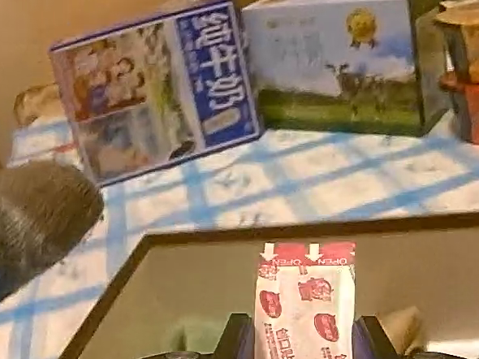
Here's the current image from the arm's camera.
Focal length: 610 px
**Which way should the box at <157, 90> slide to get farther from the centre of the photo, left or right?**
left

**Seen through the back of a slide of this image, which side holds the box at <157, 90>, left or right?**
right

